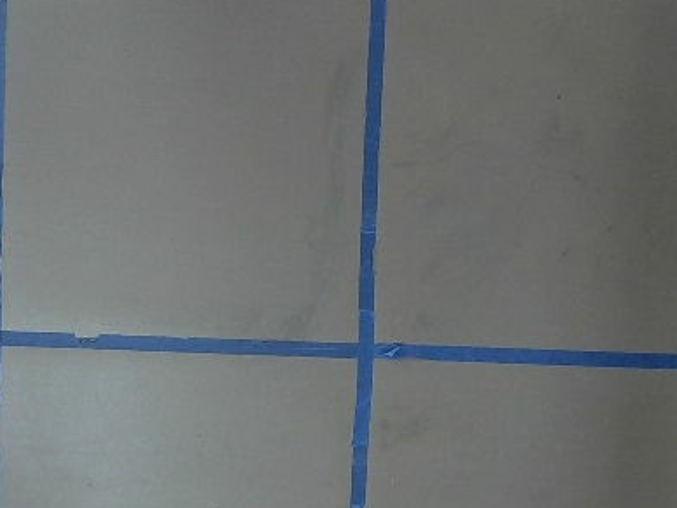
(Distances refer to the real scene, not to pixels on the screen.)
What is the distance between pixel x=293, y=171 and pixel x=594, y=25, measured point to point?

roughly 8.2 inches

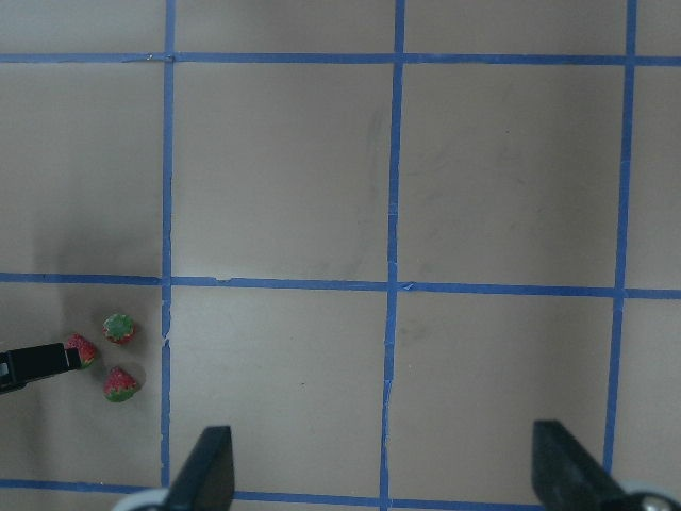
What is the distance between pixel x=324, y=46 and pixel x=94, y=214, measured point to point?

roughly 12.0 inches

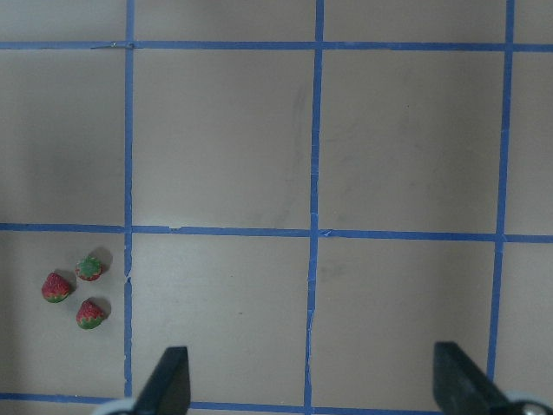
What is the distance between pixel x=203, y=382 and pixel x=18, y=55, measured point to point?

roughly 19.5 inches

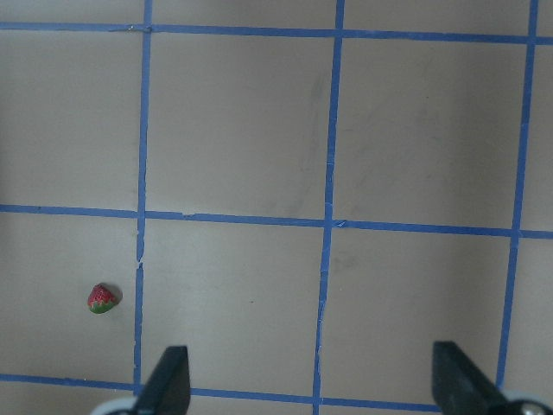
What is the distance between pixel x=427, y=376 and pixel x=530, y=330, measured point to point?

roughly 5.7 inches

